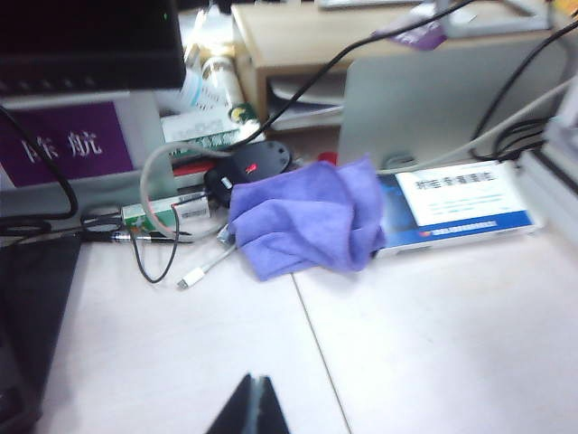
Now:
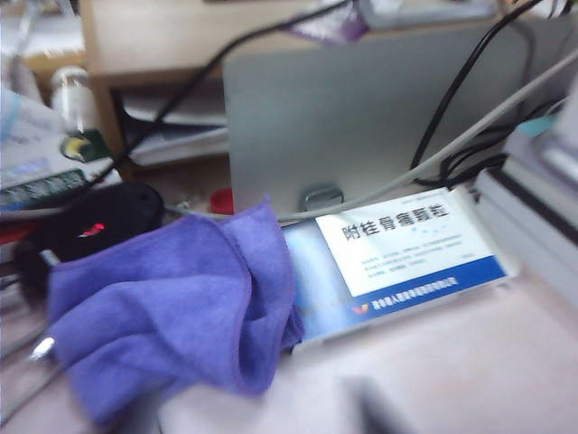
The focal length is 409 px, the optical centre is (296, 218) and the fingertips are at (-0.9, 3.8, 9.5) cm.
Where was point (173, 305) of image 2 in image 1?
[306, 215]
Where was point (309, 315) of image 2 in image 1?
[388, 234]
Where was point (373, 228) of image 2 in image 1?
[437, 184]
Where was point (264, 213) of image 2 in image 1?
[364, 165]
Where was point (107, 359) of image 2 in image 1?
[265, 243]
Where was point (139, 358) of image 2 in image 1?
[283, 245]
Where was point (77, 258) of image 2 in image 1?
[245, 182]
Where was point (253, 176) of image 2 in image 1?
[356, 141]
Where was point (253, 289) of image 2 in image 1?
[354, 212]
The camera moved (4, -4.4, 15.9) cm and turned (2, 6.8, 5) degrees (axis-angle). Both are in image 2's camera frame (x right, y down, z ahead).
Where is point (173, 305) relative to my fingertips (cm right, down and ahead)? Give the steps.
Same point in image 1: (306, 215)
Lens distortion: small
Corrected for the turn = (306, 215) rotated by (-2, -6.8, -5) degrees = (258, 231)
Shift in x = 258 - 173 = 85 px
Pixels from centre = 258 - 296 = -38 px
Depth = (focal length * move right - pixels from centre * move ahead) / shift = (409 * 4 - (-38) * 15.9) / 85 = (1636 - (-604.2)) / 85 = 2240.2 / 85 = 26.4 cm
Right of the camera = (x - centre x) * depth / focal length = (173 - 296) * 26.4 / 409 = -7.9 cm
Down from the camera = (y - centre y) * depth / focal length = (305 - 218) * 26.4 / 409 = 5.6 cm
From the fingertips = (right, down, depth) - fingertips = (-7.9, 5.6, 26.4) - (-0.9, 3.8, 9.5) = (-7.0, 1.8, 16.9) cm
Between the fingers? no
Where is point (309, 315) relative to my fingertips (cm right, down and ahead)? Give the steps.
Same point in image 1: (388, 234)
Lens distortion: small
Corrected for the turn = (388, 234) rotated by (-2, -6.8, -5) degrees = (340, 242)
Shift in y = 242 - 315 = -73 px
Pixels from centre = 242 - 218 = 24 px
Depth = (focal length * move down - pixels from centre * move ahead) / shift = (409 * (-4.4) - 24 * 15.9) / (-73) = (-1799.6 - 381.6) / (-73) = -2181.2 / (-73) = 29.9 cm
Right of the camera = (x - centre x) * depth / focal length = (309 - 296) * 29.9 / 409 = 1.0 cm
Down from the camera = (y - centre y) * depth / focal length = (315 - 218) * 29.9 / 409 = 7.1 cm
From the fingertips = (right, down, depth) - fingertips = (1.0, 7.1, 29.9) - (-0.9, 3.8, 9.5) = (1.9, 3.3, 20.4) cm
Between the fingers? no
